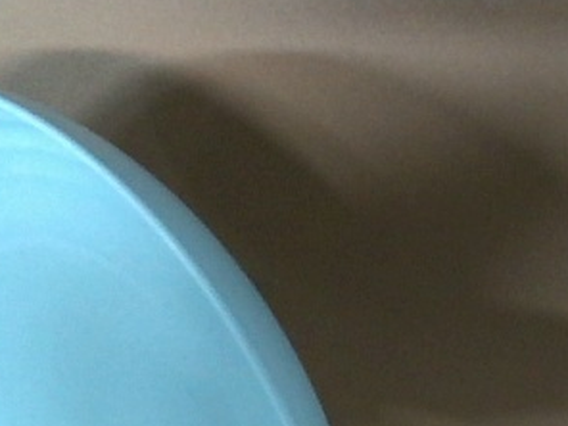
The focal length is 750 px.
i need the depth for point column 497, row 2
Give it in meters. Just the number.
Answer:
0.159
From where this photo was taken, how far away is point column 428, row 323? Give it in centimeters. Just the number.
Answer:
20.0
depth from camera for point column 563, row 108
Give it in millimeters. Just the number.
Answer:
161
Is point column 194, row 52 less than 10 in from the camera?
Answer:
yep
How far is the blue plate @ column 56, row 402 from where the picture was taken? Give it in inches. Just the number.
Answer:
7.9
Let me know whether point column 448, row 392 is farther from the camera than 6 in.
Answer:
yep
